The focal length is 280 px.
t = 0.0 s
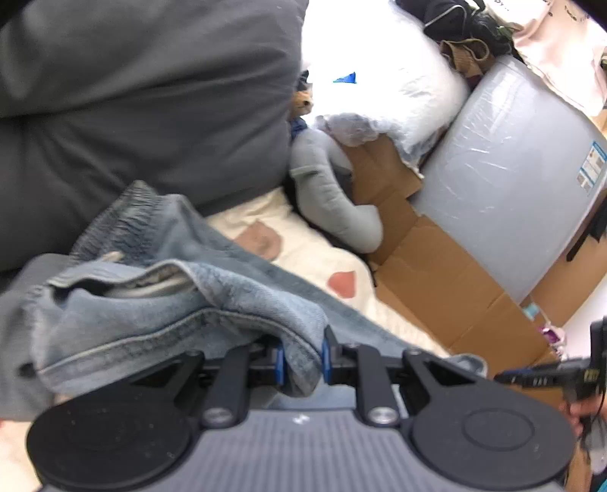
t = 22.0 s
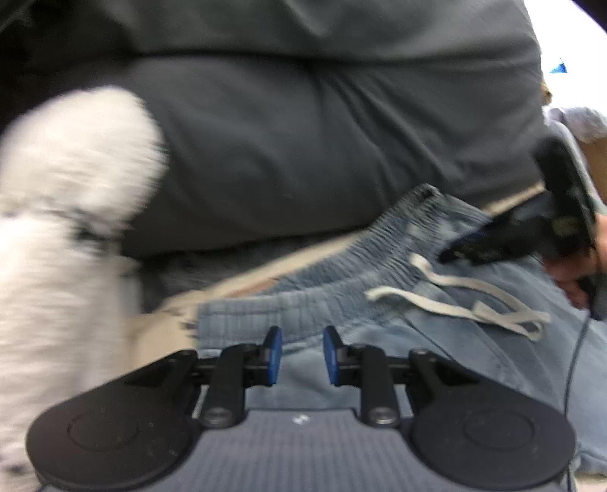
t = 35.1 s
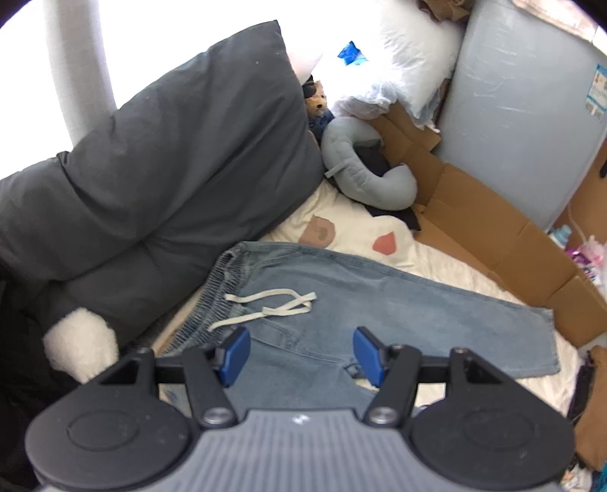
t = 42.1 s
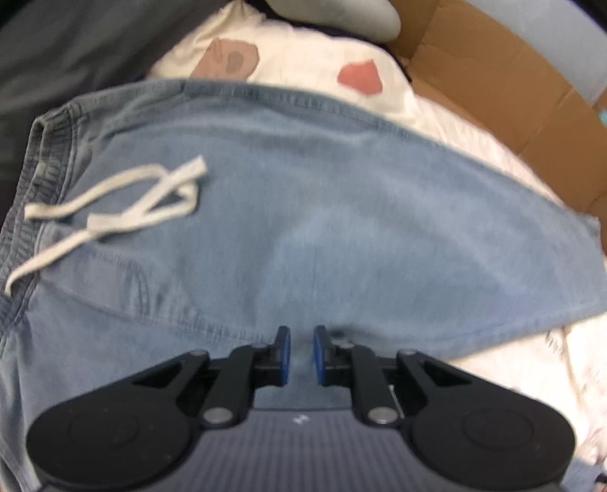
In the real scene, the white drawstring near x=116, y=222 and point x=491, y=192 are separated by 16.4 inches, point to point.
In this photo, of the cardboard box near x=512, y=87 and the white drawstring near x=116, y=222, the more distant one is the cardboard box.
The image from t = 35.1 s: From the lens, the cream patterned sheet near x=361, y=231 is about 25.9 inches away.
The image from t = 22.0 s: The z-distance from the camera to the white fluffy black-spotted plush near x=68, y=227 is 3.8 inches.
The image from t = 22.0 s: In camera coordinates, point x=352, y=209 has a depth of 12.8 inches.
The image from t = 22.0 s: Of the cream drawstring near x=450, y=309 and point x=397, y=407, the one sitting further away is the cream drawstring near x=450, y=309.
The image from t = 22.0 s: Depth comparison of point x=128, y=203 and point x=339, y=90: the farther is point x=339, y=90.
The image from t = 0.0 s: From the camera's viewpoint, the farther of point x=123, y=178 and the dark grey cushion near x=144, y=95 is point x=123, y=178.
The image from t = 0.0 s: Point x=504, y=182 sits 21.3 inches from the camera.
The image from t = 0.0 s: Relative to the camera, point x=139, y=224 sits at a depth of 11.2 inches.
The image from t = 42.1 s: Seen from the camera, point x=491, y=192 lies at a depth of 12.0 inches.
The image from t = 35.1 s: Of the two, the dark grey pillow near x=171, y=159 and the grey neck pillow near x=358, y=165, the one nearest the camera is the dark grey pillow.
